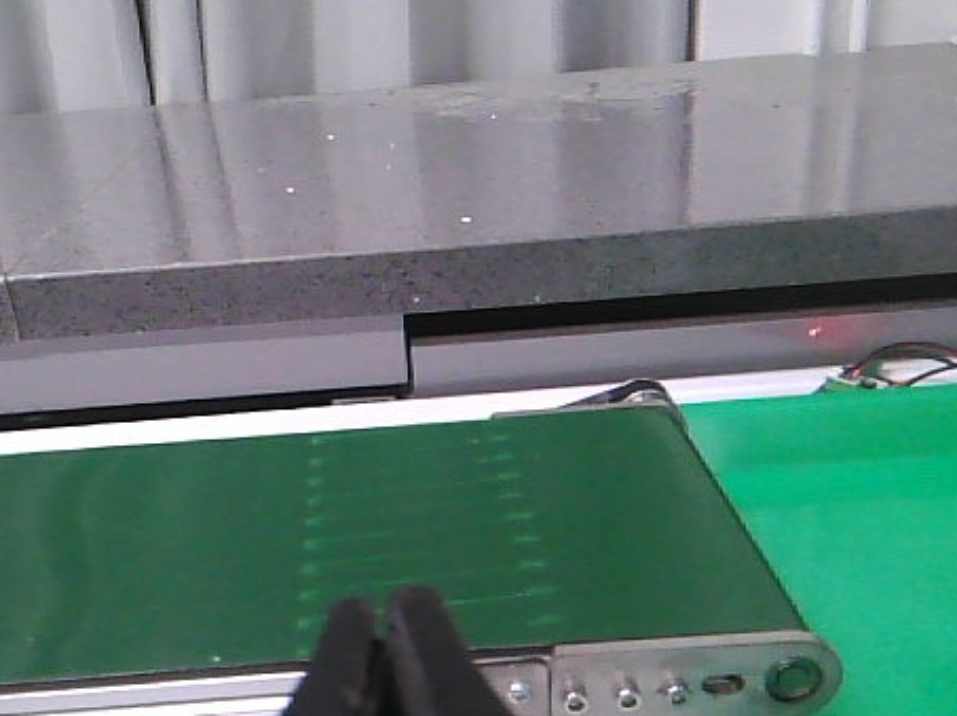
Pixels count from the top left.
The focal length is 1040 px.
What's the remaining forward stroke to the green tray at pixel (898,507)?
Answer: Around 32.4 centimetres forward.
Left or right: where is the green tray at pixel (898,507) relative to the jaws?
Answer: I'm going with right.
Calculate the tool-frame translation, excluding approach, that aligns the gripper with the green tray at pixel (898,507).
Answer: Shift 22.9 centimetres right and 14.3 centimetres down.
